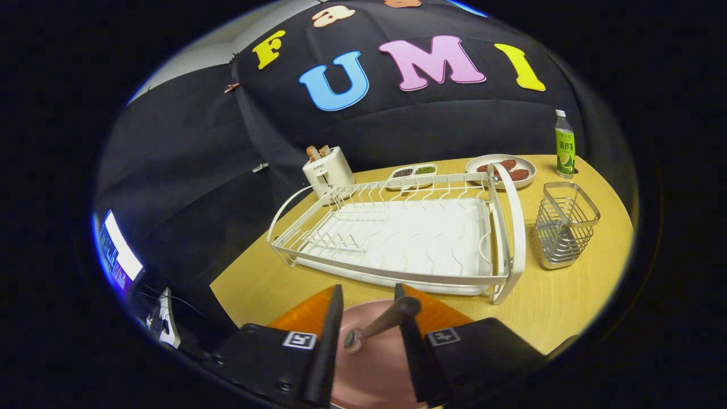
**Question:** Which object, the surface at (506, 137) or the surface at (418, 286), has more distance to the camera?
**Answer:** the surface at (506, 137)

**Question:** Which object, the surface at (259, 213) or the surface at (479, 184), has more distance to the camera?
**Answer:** the surface at (259, 213)

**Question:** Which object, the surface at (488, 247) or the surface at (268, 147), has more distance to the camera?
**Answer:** the surface at (268, 147)

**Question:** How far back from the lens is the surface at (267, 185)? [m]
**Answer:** 0.965 meters

